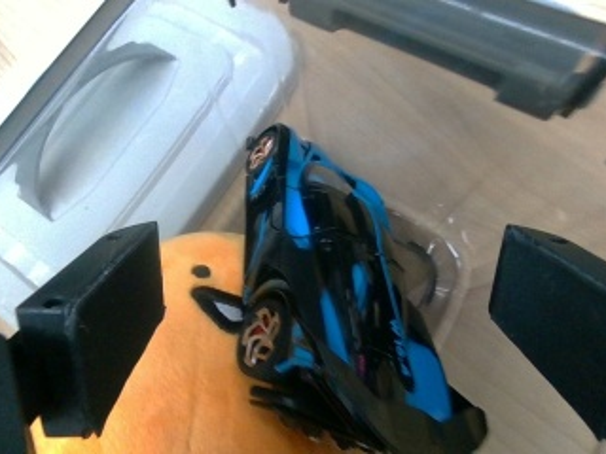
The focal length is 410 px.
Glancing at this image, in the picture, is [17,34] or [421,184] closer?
[421,184]

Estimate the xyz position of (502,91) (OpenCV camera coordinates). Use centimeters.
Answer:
(5.8, -3.9, 12.1)

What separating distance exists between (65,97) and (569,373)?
30.5 centimetres

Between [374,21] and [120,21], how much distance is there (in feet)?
0.75

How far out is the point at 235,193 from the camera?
237 mm

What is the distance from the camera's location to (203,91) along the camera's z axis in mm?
259

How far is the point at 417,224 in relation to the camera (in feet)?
0.73

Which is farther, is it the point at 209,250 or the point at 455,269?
the point at 455,269

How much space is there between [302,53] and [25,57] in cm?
19.8

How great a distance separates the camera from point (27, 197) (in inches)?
9.85

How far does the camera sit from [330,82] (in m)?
0.25

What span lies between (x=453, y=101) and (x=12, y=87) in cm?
29.1

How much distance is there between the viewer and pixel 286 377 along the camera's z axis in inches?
4.06

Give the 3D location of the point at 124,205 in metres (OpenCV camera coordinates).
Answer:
(-0.107, -0.013, 0.242)

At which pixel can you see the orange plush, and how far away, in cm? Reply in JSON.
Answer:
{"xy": [167, 377], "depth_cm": 10.6}

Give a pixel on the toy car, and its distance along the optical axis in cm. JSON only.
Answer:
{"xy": [338, 303], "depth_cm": 11.7}

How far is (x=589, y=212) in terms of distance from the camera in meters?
0.22

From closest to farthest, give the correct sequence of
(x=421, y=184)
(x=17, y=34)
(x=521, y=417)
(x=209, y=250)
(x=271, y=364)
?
(x=271, y=364), (x=209, y=250), (x=521, y=417), (x=421, y=184), (x=17, y=34)

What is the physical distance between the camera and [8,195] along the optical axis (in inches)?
9.90
